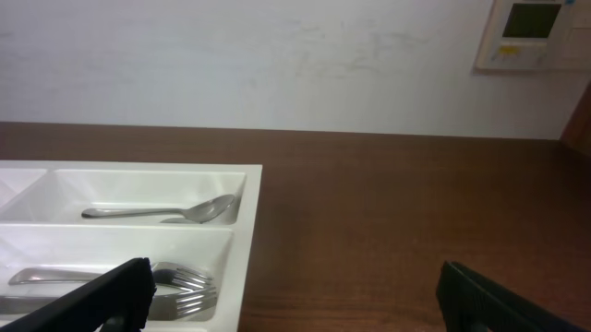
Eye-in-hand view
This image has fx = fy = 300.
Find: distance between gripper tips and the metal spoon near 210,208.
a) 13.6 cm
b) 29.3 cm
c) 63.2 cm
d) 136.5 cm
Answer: b
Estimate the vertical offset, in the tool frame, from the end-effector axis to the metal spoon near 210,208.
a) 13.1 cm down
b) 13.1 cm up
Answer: a
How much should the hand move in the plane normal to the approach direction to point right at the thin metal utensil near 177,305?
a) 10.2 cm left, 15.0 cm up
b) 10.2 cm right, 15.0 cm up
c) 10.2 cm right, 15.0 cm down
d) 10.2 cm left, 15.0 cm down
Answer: d
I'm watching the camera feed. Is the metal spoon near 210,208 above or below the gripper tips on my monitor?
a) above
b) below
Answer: a
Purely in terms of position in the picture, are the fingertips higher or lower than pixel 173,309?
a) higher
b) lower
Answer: a
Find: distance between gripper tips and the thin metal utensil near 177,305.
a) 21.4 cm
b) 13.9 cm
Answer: a
